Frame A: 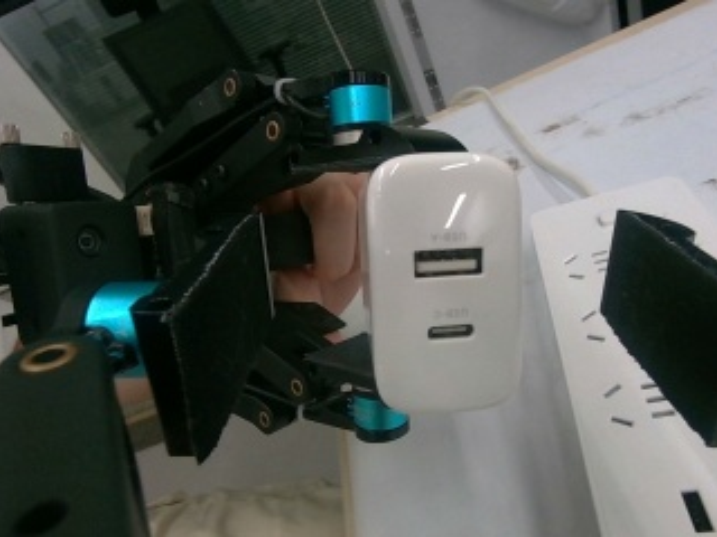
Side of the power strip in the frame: right.
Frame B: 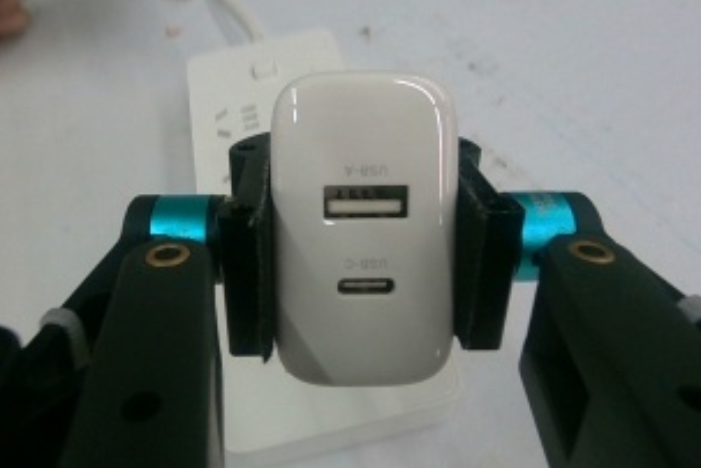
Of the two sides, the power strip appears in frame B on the left.
